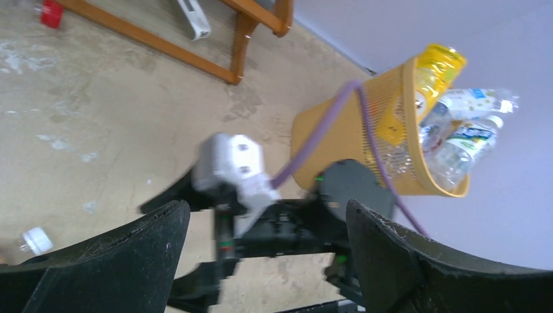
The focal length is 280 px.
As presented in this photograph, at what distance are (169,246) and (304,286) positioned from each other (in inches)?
22.42

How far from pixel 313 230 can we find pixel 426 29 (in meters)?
0.811

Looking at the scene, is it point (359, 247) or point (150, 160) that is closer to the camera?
point (359, 247)

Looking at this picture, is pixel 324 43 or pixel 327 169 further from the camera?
pixel 324 43

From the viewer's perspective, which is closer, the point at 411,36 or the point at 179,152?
the point at 179,152

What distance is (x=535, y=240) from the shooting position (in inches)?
24.83

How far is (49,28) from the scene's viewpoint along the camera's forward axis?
383 millimetres

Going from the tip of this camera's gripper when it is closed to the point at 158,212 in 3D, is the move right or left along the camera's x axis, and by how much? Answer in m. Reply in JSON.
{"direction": "left", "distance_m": 0.044}

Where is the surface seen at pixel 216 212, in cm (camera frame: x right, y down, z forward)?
(-5.3, 4.4, 23.3)

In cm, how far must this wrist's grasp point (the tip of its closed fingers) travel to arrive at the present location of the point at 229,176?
4.3

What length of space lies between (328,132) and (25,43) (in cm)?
48.7

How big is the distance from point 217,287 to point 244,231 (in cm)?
4.9

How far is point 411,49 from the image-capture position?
2.925ft

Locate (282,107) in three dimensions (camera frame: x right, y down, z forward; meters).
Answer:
(0.004, -0.122, 0.664)

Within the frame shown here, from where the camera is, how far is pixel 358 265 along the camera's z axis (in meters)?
0.124

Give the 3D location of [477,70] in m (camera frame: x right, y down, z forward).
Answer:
(0.558, -0.251, 0.785)

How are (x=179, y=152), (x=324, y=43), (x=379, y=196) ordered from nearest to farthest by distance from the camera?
1. (x=379, y=196)
2. (x=179, y=152)
3. (x=324, y=43)

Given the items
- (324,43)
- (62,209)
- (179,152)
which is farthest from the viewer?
(324,43)

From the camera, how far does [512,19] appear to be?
0.749 m

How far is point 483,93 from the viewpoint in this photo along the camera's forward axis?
0.542 meters

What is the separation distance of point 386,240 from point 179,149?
0.444 metres

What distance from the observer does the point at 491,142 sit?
499 mm

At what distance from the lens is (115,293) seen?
0.264ft

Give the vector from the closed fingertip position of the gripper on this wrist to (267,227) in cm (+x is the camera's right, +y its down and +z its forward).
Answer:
(-0.5, 3.8, 10.5)

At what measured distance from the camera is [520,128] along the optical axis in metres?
0.687

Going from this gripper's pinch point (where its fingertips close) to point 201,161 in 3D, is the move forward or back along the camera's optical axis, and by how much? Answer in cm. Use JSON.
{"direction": "forward", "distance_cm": 5.5}

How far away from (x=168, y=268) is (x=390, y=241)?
90 millimetres
